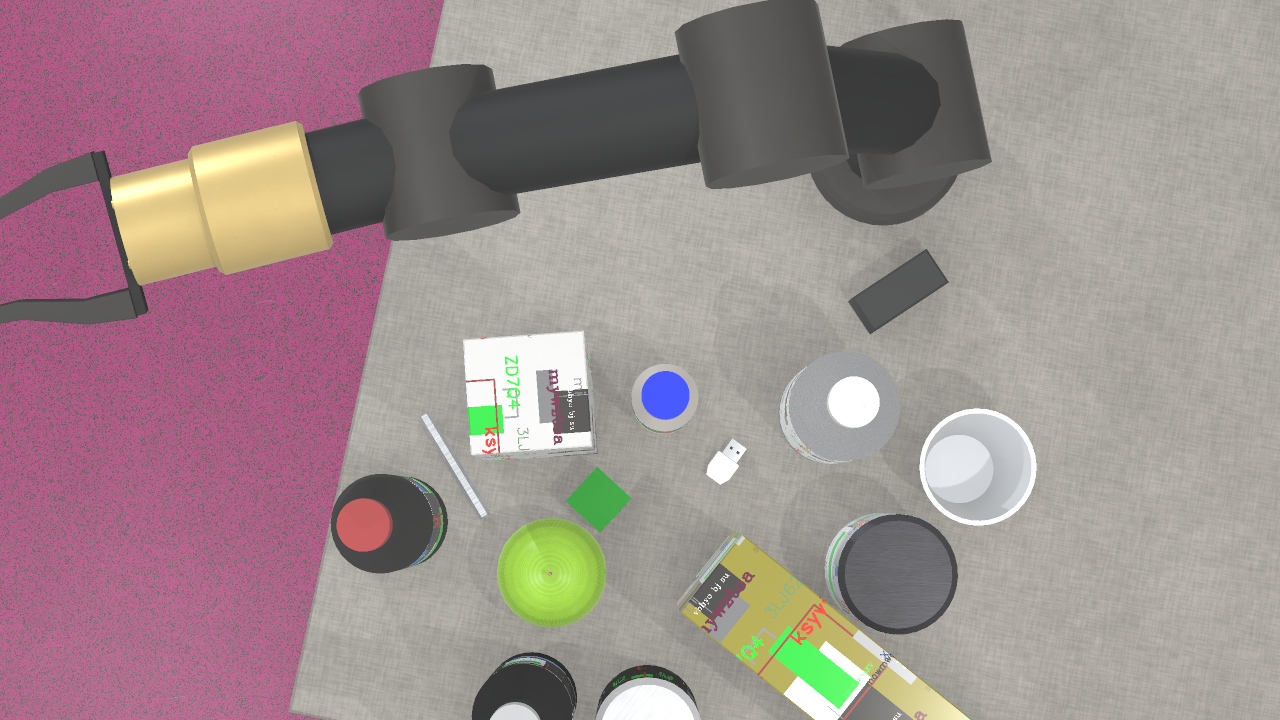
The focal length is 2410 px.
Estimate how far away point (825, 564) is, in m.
1.580
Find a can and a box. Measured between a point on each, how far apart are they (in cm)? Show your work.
Can: at (891, 572), depth ≈ 147.9 cm
Box: at (530, 396), depth ≈ 138.1 cm
Offset across the image ≈ 24.3 cm
Depth offset = 147.9 − 138.1 = 9.8 cm
Distance = √(offset across the image² + depth offset²) = √(24.3² + 9.8²) = 26.2 cm
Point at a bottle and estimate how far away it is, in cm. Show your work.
Pixel: (388, 523)
Edges: (389, 474), (389, 572)
Apparent size = 572 − 474 = 98 px
Actual size ≈ 5.8 cm
Distance from the camera = focal length × actual size / apparent size = 2410 × 5.8 / 98 = 142.6 cm
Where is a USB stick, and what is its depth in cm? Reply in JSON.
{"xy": [725, 462], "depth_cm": 158.5}
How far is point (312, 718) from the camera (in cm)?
223.2
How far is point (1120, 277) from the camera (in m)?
1.600
